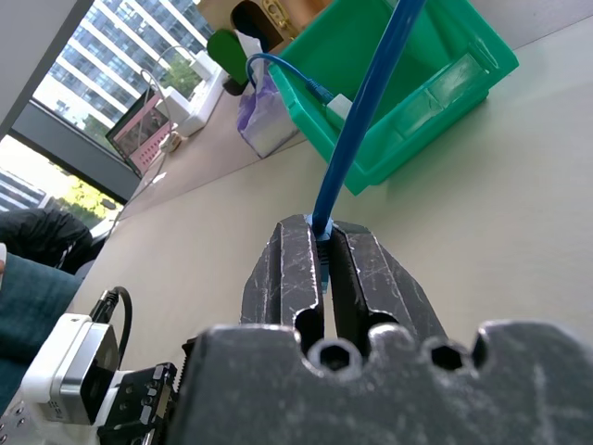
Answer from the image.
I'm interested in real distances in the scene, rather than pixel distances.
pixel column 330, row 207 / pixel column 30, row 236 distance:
1261 millimeters
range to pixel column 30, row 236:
1077 millimeters
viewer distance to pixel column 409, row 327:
60 millimeters
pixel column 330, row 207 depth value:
88 millimeters
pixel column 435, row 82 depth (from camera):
223 millimeters
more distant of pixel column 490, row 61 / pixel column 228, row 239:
Pixel column 228, row 239
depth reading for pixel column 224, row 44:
488 millimeters
